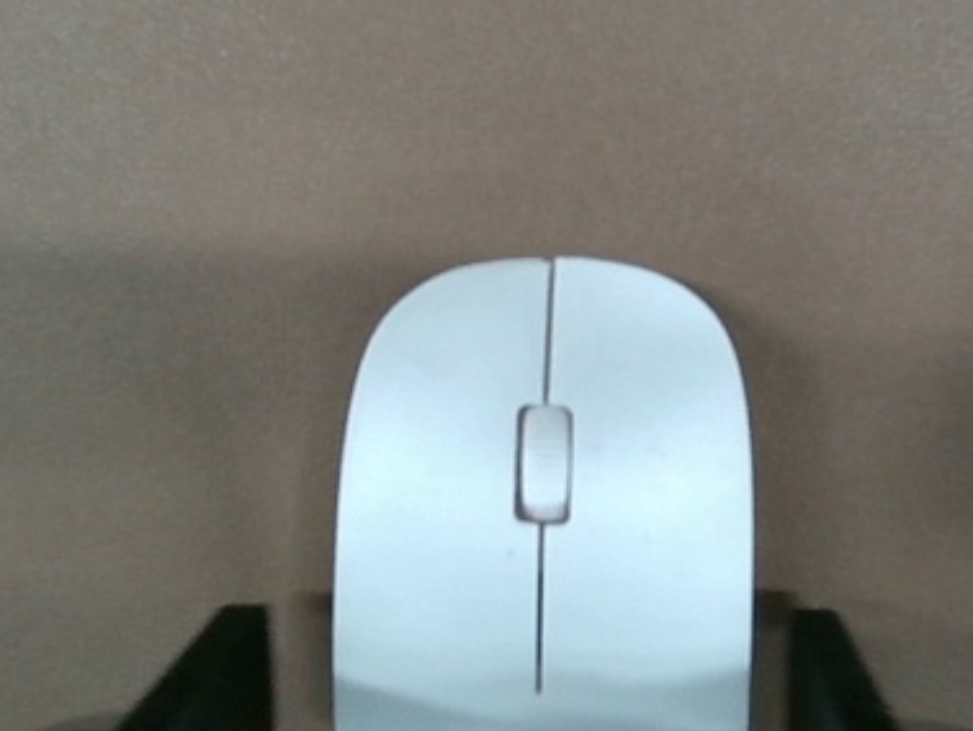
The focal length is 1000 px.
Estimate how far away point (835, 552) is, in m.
0.151
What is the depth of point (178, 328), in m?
0.152
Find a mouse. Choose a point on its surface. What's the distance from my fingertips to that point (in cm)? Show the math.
Where the fingertips would meet: pixel (529, 684), depth: about 16.4 cm
Mouse: pixel (546, 539), depth: about 13.0 cm
Ahead = object depth - fingertip depth = 13.0 - 16.4 = -3.4 cm
Right of the fingertips: about 0.4 cm
Down from the fingertips: about -3.2 cm
Distance = sqrt(ahead^2 + right^2 + down^2) = sqrt((-3.4)^2 + 0.4^2 + (-3.2)^2) = 4.7 cm
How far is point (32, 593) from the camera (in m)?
0.156
